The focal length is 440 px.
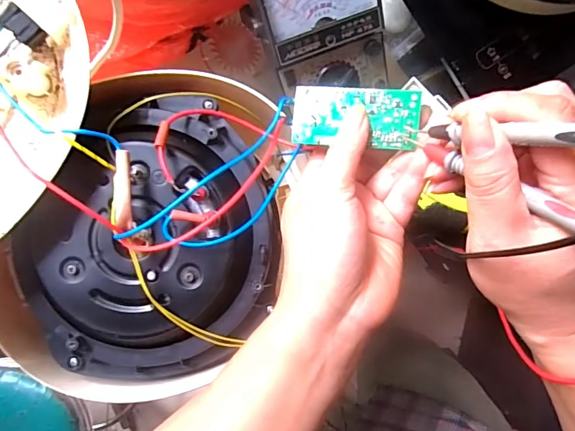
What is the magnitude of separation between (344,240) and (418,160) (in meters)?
0.076

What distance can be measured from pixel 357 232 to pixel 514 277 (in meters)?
0.084

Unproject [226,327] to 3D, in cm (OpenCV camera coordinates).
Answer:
(-4.6, 8.4, 32.5)

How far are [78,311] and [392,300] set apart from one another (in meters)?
0.214

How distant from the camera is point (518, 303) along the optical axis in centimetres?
24.1

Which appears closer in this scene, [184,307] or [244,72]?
[184,307]

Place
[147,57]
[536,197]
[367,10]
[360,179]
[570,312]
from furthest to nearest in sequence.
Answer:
[147,57]
[367,10]
[360,179]
[570,312]
[536,197]

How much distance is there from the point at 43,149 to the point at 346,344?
0.835ft

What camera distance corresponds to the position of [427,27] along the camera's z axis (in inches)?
17.88

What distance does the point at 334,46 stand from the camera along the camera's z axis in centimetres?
40.5

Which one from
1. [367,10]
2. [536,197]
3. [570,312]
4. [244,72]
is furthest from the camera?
[244,72]

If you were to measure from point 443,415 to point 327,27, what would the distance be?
478mm

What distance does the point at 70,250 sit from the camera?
0.981 feet

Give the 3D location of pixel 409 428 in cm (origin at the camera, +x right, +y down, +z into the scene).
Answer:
(15.0, 26.3, 53.6)

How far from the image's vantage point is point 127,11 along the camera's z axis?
38.3 cm

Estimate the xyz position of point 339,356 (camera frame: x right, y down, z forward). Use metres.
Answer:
(0.030, 0.082, 0.254)

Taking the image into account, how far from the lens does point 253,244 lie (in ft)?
1.069

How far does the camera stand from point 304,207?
0.263 metres

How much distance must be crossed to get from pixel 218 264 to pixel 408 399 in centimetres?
40.5

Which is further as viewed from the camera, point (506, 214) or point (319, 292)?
point (319, 292)

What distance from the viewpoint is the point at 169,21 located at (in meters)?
0.413

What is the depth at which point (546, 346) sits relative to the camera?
0.821ft
